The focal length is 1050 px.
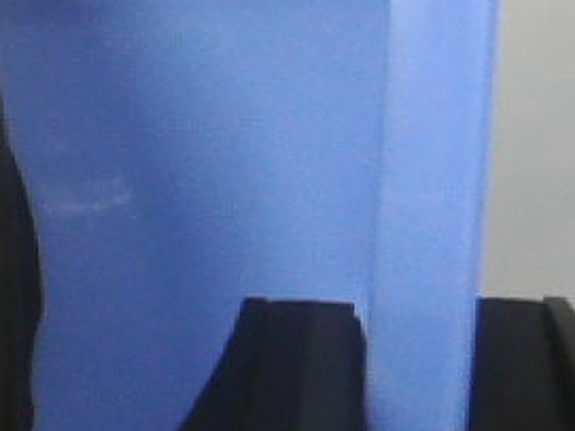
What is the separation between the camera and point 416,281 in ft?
0.353

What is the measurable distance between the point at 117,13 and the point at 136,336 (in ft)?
0.234

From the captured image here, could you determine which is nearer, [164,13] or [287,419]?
[287,419]

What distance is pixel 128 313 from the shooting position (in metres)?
0.232

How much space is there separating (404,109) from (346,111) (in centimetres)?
7.1

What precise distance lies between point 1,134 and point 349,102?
8.0 cm

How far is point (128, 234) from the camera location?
0.238 metres

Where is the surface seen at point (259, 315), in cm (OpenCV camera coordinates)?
(-0.3, 1.1, 11.5)

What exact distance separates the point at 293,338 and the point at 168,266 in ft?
0.407

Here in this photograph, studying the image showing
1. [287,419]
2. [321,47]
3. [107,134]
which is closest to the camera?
[287,419]

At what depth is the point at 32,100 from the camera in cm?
23.8

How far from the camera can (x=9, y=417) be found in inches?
4.49

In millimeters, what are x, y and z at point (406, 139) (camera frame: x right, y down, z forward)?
(13, -8, 115)

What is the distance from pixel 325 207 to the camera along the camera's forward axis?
191mm

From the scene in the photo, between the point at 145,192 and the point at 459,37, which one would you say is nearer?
the point at 459,37

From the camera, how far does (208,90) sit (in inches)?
8.67

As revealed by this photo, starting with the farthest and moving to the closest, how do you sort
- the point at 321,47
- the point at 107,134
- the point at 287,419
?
the point at 107,134
the point at 321,47
the point at 287,419

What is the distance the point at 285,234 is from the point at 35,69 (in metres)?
0.078

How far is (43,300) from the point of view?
0.214 m

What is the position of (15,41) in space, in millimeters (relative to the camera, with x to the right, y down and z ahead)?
(-61, -40, 245)

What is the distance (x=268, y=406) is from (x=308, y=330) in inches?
0.53

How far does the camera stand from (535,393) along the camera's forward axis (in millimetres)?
98

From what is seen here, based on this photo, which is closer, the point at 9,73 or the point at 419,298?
the point at 419,298
